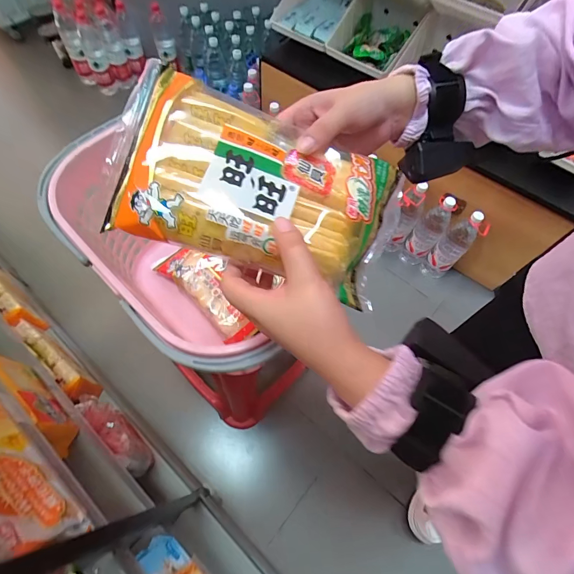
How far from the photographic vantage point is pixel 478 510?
160 mm

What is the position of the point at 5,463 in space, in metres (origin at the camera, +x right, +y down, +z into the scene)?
(-0.306, 0.192, 0.365)

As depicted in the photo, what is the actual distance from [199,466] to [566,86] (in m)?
1.05

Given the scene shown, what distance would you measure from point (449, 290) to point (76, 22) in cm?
177.6

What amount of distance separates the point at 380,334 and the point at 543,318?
3.235ft

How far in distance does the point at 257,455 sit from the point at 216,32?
156.3 cm

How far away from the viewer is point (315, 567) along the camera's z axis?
824mm

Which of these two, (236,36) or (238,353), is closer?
(238,353)

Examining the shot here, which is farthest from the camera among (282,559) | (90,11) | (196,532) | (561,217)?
(90,11)

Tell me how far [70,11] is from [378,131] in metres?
1.61

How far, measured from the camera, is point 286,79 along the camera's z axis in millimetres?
1150

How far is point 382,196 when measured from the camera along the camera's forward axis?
28.7 centimetres

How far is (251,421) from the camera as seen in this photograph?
38.74 inches

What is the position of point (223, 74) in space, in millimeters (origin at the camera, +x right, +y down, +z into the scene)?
(-265, -884, 1399)

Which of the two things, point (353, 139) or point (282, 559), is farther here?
point (282, 559)

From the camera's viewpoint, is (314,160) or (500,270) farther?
(500,270)

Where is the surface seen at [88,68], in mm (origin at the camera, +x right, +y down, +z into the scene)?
(-861, -950, 1463)

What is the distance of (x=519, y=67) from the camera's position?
265 millimetres

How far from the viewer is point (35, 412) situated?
51.7 cm

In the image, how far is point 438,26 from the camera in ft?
3.35

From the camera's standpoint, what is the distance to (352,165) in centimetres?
27.8

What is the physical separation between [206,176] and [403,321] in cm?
124.1

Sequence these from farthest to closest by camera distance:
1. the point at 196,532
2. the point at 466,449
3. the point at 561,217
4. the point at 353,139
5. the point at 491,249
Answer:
the point at 491,249 → the point at 561,217 → the point at 196,532 → the point at 353,139 → the point at 466,449
